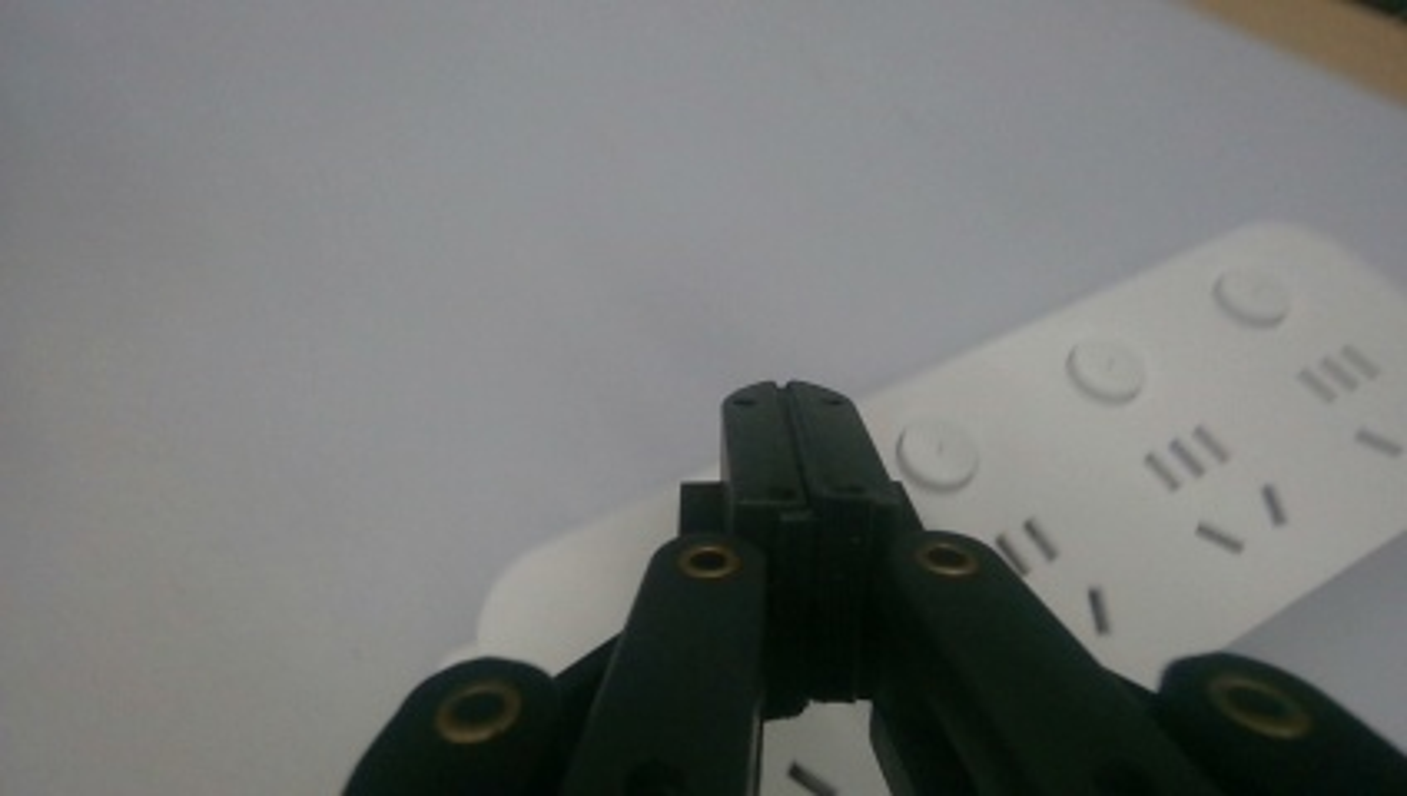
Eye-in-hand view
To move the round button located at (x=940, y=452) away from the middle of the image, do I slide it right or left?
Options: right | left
right
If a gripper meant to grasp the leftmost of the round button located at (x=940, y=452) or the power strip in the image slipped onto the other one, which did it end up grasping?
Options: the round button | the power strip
the power strip
